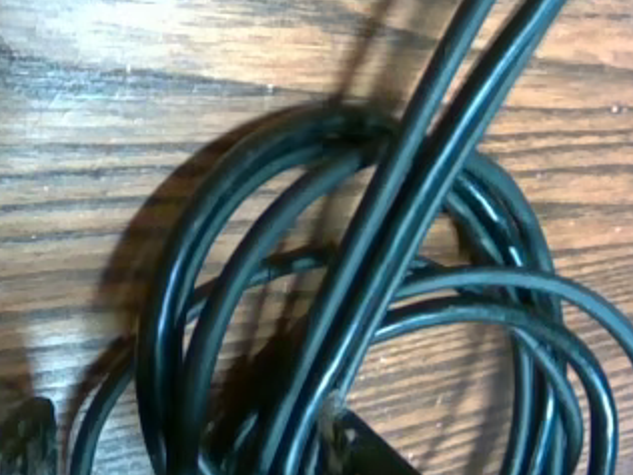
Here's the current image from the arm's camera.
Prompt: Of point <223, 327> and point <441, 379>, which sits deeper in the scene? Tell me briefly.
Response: Looking at point <223, 327> and point <441, 379>, the one further back is point <441, 379>.

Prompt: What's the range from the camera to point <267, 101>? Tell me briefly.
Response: Looking through the camera, point <267, 101> is about 104 mm away.

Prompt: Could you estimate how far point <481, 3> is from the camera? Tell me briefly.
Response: The camera sees point <481, 3> at a depth of 112 mm.

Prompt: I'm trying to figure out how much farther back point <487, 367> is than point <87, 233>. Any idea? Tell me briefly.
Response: The depth gap between point <87, 233> and the farther point <487, 367> is 67 mm.

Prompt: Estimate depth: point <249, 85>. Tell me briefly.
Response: Point <249, 85> has a depth from the camera of 101 mm.

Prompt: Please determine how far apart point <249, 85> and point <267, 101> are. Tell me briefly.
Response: The distance of point <249, 85> from point <267, 101> is about 4 mm.

